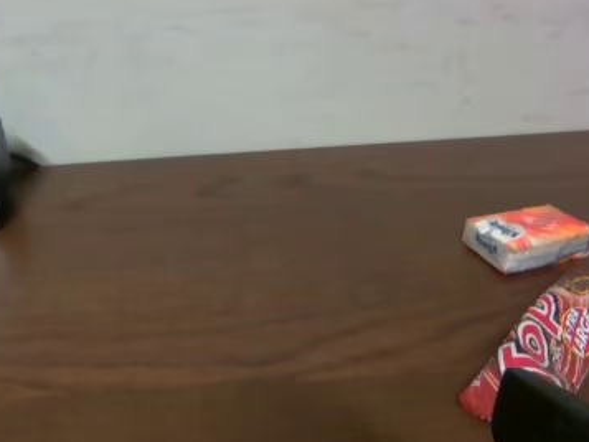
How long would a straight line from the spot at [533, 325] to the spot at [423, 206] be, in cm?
18.8 cm
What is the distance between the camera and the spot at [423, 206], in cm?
50.6 cm
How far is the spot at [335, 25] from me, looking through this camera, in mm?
554 mm
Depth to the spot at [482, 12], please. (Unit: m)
0.575 m
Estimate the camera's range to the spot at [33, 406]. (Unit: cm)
28.9 cm
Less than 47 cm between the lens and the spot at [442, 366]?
Yes
